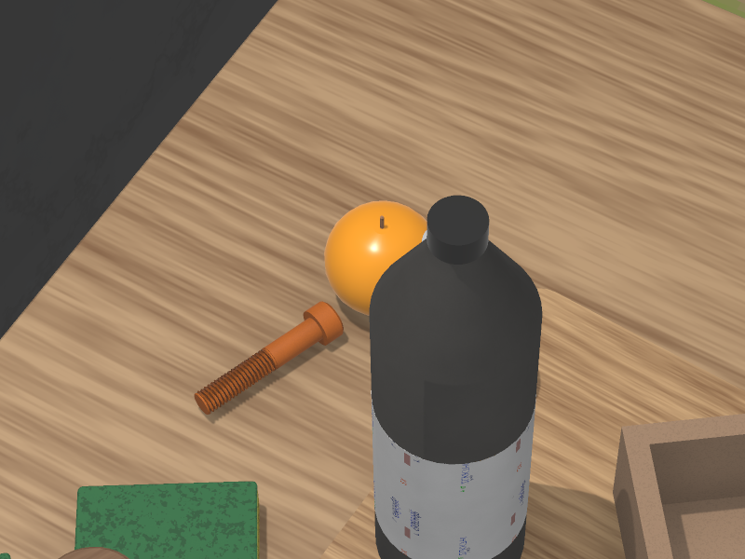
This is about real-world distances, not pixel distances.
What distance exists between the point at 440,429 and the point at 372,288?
23.8cm

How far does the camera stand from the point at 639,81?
1.598 meters

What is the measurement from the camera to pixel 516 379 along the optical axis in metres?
1.204

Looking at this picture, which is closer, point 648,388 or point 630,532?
point 630,532

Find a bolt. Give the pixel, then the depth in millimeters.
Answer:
(273, 356), 1454 millimeters

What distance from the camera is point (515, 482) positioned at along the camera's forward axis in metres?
1.295

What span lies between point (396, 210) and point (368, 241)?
0.100ft

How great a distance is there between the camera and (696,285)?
1.502 m

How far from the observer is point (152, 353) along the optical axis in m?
1.479

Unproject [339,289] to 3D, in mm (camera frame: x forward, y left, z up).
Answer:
(1460, 20, -6)

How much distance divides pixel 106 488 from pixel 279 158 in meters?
0.281

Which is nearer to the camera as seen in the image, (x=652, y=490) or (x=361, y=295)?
(x=652, y=490)

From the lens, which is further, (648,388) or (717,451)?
(648,388)

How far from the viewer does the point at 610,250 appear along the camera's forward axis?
1519 millimetres

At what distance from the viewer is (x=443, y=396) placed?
1.195 meters

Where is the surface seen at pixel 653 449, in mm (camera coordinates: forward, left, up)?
(1353, -159, -96)

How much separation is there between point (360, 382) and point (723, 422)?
23.4cm

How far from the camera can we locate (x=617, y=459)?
1.382 meters
